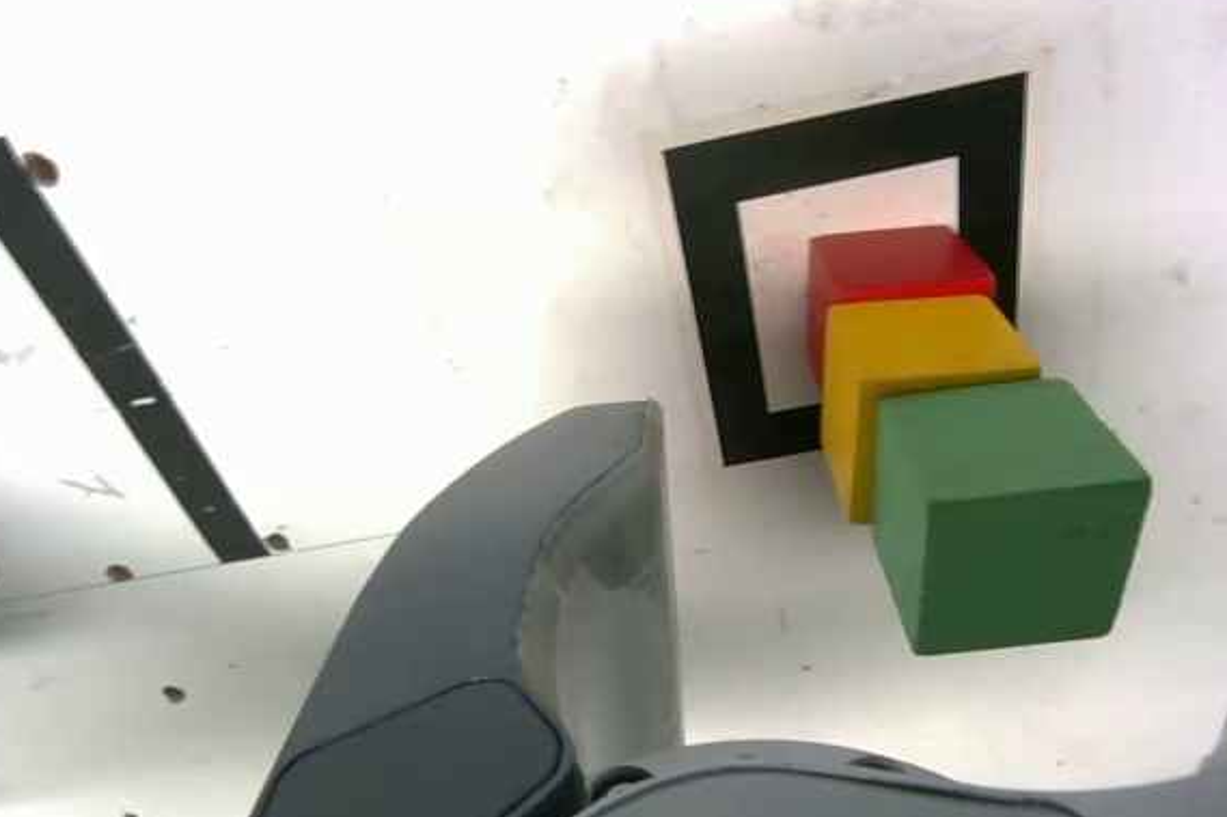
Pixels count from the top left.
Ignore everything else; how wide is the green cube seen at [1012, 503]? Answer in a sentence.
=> A gripper closing on the green cube seen at [1012, 503] needs an opening of about 5.6 cm.
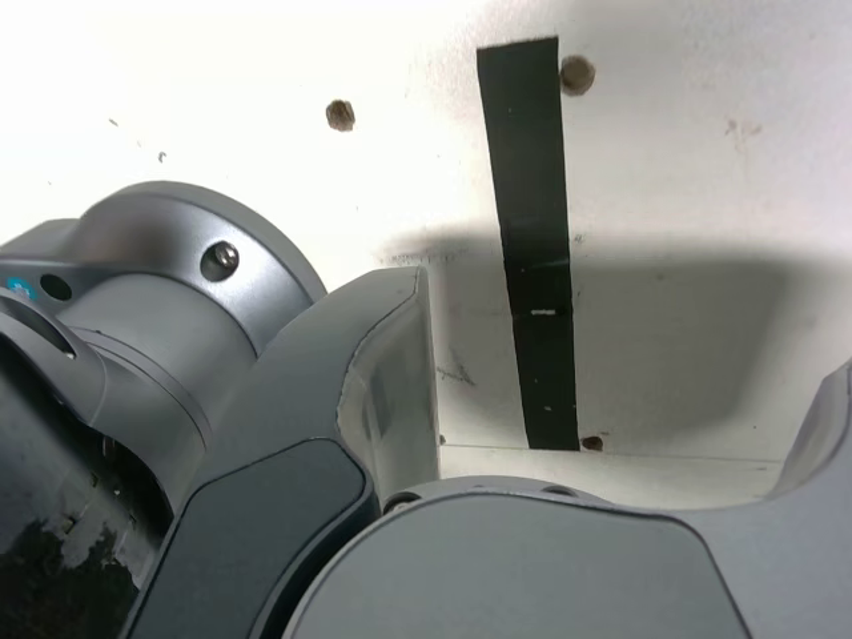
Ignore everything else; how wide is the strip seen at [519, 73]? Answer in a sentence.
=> A gripper closing on the strip seen at [519, 73] needs an opening of about 1.9 cm.
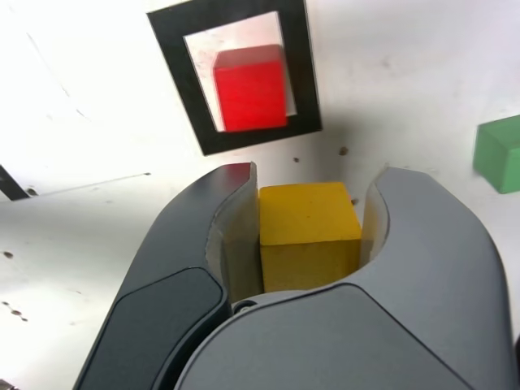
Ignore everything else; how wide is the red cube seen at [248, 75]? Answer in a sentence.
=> A gripper closing on the red cube seen at [248, 75] needs an opening of about 3.9 cm.
